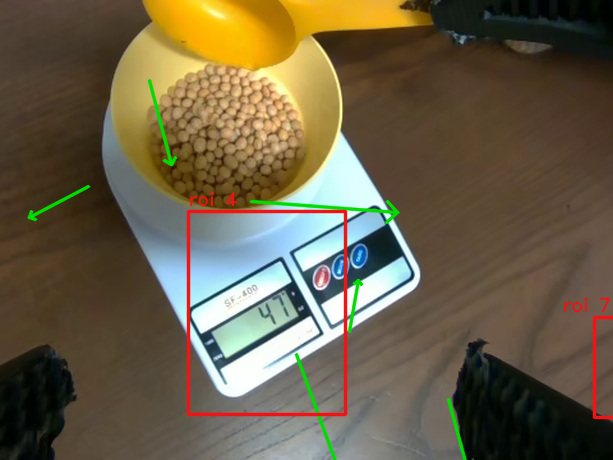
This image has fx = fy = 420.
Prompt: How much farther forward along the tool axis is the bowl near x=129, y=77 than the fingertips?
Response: approx. 0.158 m

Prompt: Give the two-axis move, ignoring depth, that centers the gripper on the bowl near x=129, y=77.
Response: 0.071 m left, then 0.049 m up

